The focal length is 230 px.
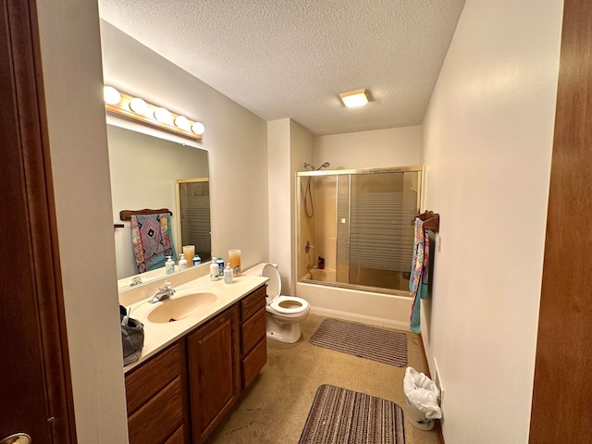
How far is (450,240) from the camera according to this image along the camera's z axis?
1.43 meters

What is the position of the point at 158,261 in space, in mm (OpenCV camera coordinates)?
(-1036, 297, 1750)

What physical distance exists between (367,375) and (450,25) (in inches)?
102

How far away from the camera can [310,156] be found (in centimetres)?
359

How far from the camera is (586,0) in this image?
0.39 metres

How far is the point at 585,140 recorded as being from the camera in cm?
39

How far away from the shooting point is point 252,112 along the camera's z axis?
2693 millimetres

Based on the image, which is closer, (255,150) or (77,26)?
(77,26)

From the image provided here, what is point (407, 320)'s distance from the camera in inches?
108

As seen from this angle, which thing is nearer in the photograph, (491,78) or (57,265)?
(57,265)

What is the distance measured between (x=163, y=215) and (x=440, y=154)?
2161 mm

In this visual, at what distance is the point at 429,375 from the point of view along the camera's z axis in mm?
1907

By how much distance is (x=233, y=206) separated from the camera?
8.00 feet

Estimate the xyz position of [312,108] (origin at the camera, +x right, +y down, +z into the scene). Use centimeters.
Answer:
(18, -126, 258)

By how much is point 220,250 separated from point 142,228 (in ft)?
2.49

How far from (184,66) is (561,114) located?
7.17 feet

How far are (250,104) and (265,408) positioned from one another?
2.75 m

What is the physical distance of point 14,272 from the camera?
0.47 meters

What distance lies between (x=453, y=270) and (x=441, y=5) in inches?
57.4

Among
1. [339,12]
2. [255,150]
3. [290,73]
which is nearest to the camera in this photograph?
[339,12]

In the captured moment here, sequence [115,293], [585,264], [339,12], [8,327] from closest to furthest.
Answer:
[585,264] < [8,327] < [115,293] < [339,12]

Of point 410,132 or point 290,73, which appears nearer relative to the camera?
point 290,73

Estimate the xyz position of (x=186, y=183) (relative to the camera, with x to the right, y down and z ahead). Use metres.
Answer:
(-0.91, -0.32, 1.93)
